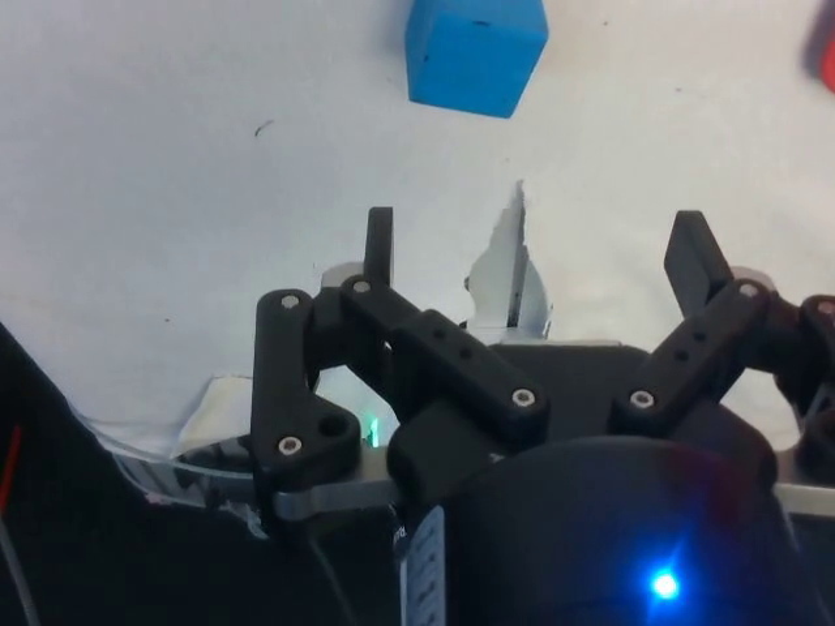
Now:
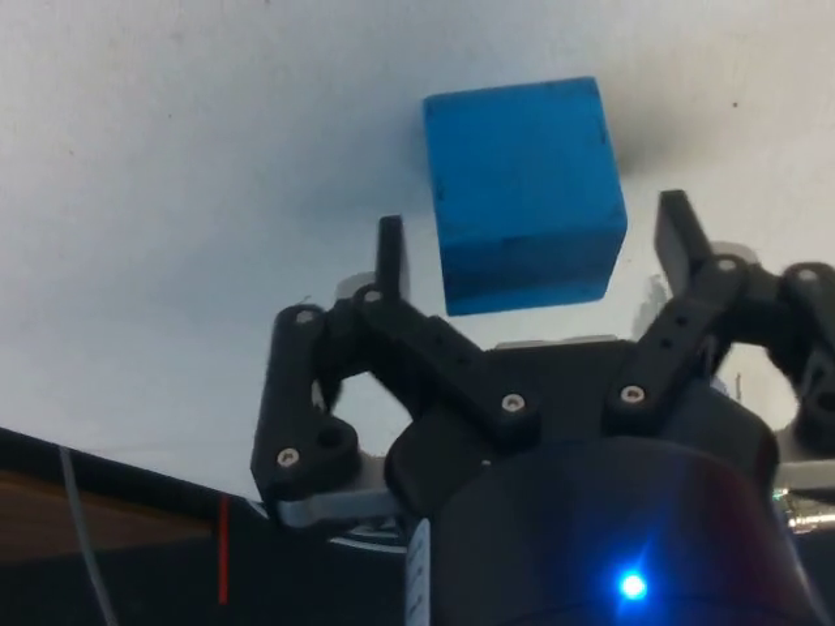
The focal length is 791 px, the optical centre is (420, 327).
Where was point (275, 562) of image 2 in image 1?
[54, 533]
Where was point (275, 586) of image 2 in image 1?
[49, 557]
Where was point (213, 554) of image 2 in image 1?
out of view
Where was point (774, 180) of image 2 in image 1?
[613, 105]
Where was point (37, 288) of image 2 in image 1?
[65, 36]
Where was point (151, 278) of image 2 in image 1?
[162, 56]
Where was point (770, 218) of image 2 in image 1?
[604, 144]
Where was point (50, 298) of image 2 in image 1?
[69, 51]
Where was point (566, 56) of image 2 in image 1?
out of view
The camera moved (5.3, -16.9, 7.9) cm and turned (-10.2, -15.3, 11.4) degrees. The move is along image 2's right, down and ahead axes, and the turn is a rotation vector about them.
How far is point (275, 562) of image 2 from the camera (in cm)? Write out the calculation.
Same point in image 1: (54, 533)
Lens distortion: small
Corrected for the turn = (54, 533) rotated by (10.2, 15.3, -11.4) degrees = (323, 419)
Parallax in y = 419 - 562 = -143 px
Pixels from centre = 419 - 327 = 92 px
Depth = (focal length * move down - pixels from centre * move ahead) / parallax = (791 * (-16.9) - 92 * 7.9) / (-143) = (-13367.9 - 726.8) / (-143) = -14094.7 / (-143) = 98.6 cm
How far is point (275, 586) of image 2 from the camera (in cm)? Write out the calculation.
Same point in image 1: (49, 557)
Lens distortion: small
Corrected for the turn = (49, 557) rotated by (10.2, 15.3, -11.4) degrees = (324, 440)
Parallax in y = 440 - 586 = -146 px
Pixels from centre = 440 - 327 = 113 px
Depth = (focal length * move down - pixels from centre * move ahead) / parallax = (791 * (-16.9) - 113 * 7.9) / (-146) = (-13367.9 - 892.7) / (-146) = -14260.6 / (-146) = 97.7 cm
